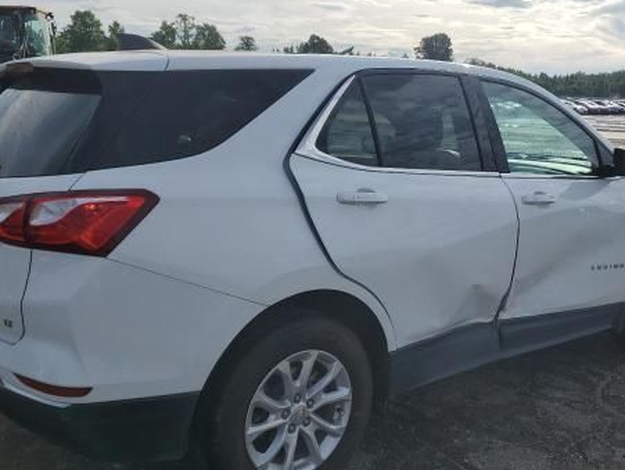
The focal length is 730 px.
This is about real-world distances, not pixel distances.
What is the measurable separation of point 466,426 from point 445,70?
1790 mm

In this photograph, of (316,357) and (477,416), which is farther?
(477,416)

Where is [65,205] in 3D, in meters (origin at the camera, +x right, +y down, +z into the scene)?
(-0.79, -0.09, 2.38)

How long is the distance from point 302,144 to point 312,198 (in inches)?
8.8

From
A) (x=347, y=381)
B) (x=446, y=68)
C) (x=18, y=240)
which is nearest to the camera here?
(x=18, y=240)

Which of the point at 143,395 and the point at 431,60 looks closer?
the point at 143,395

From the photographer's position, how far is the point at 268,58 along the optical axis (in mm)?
2950

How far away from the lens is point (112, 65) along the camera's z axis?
266 centimetres

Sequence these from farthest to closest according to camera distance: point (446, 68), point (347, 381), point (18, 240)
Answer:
point (446, 68), point (347, 381), point (18, 240)

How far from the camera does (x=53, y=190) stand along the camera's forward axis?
94.6 inches

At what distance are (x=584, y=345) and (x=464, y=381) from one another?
116 cm

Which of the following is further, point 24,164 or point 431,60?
point 431,60

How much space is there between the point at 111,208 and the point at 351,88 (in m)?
1.19

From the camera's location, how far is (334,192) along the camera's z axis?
2827 mm

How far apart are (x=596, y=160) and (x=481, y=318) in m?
1.32

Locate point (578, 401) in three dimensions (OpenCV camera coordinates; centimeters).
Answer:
(149, 93, 400)

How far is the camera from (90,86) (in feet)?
8.67

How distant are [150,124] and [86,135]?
213 mm

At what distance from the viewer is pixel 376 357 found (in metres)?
3.14

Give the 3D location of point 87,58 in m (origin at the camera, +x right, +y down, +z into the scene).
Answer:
(-0.85, -0.66, 2.83)

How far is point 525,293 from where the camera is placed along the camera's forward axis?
12.0ft

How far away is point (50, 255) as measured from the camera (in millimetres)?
2377

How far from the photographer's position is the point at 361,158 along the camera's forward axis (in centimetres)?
302
